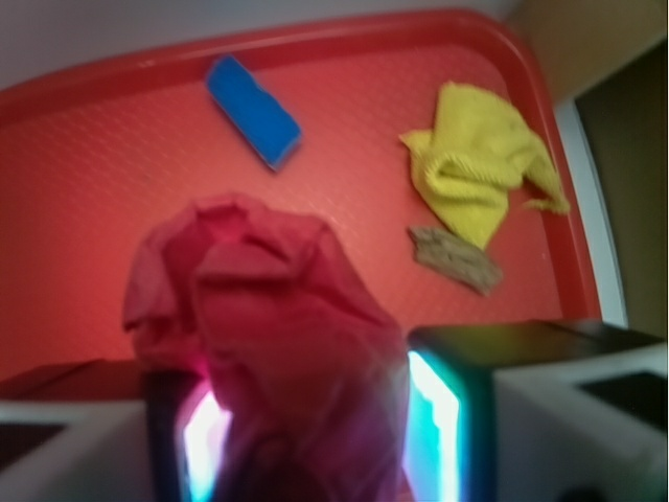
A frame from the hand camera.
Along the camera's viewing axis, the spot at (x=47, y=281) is 20.4 cm out.
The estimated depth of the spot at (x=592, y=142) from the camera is 23.6 cm.
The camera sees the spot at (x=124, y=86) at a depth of 21.3 cm.
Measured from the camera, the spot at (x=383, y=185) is 22.1 cm away.
